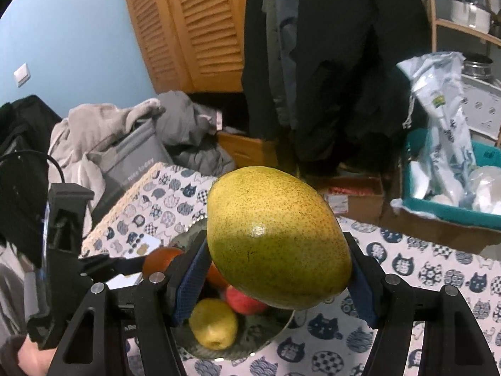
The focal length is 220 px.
I'd like to know the width of the big yellow-green mango. Roughly is fine. -> About 5 cm.
Give the depth of the teal bin relative to the camera. Roughly is fine. -> 33 cm from the camera.
